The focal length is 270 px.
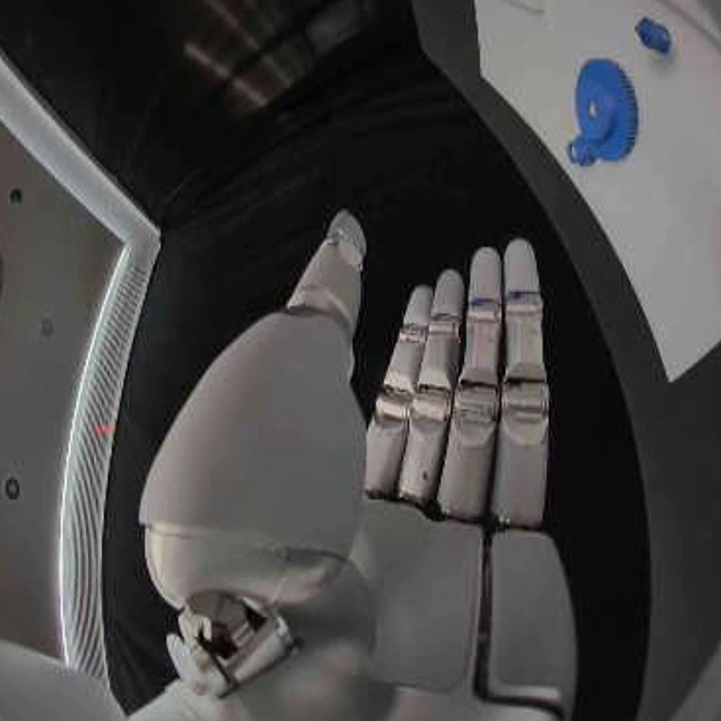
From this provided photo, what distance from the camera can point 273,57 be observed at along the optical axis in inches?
32.81

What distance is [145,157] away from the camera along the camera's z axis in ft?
3.289

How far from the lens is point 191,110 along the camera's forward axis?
2.983ft

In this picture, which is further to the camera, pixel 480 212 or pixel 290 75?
pixel 290 75

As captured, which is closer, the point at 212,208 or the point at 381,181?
the point at 381,181

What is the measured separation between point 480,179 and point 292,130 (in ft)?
3.117

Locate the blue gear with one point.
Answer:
(604,110)

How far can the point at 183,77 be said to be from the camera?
774mm

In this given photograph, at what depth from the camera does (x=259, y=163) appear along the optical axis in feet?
3.724

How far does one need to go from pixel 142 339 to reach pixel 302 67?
4.420 ft

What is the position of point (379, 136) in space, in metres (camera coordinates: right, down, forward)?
(0.084, -0.705, 0.905)

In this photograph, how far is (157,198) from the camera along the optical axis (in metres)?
1.218

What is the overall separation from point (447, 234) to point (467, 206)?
0.105m

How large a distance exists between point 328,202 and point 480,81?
684 mm

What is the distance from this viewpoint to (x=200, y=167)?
115.9 centimetres

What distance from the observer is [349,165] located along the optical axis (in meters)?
0.911

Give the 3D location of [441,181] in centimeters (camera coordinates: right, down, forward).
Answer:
(26.7, -45.5, 75.9)
